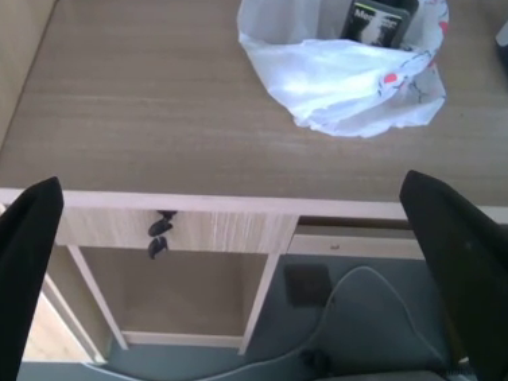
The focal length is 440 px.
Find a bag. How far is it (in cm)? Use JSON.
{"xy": [355, 88], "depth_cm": 43.5}
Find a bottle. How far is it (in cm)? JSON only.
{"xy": [384, 6], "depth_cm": 44.8}
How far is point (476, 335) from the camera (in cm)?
9.9
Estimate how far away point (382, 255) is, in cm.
56.6
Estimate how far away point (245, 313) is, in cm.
90.7
